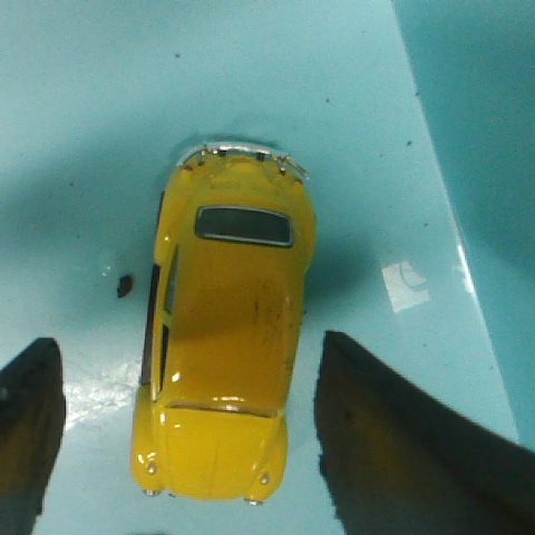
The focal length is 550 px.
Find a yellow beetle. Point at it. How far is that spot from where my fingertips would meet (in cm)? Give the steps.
Where the fingertips would meet: pixel (186, 401), depth ≈ 11.6 cm
Yellow beetle: pixel (235, 240), depth ≈ 14.0 cm
Forward = object depth − fingertip depth = 14.0 − 11.6 = 2.4 cm
Right of the fingertips ≈ 1.3 cm
Down from the fingertips ≈ -3.4 cm
Total distance = √(forward² + right² + down²) = √(2.4² + 1.3² + (-3.4)²) = 4.4 cm
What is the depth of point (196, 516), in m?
0.181
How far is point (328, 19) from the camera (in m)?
0.164
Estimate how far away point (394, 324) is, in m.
0.176
